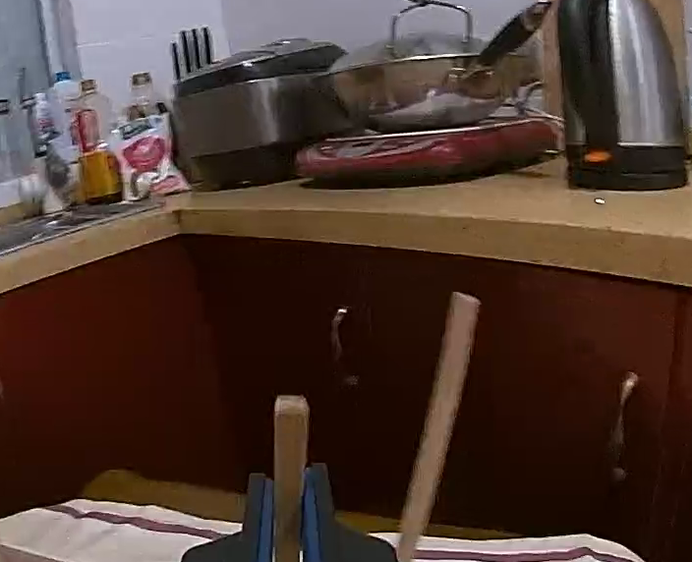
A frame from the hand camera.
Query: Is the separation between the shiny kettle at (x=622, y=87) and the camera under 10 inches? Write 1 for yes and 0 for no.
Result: 0
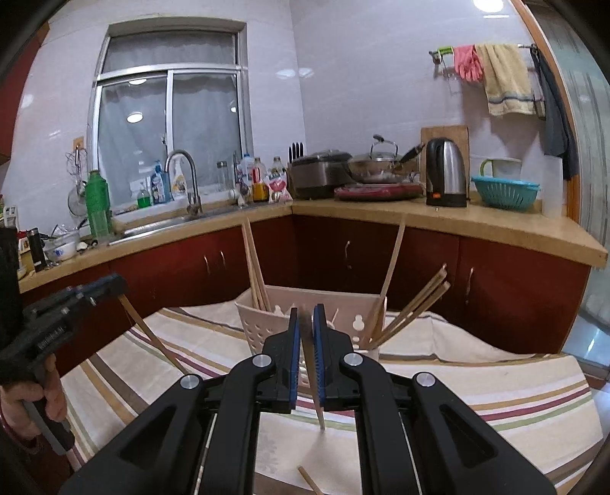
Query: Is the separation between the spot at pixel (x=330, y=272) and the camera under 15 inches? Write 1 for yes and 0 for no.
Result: 0
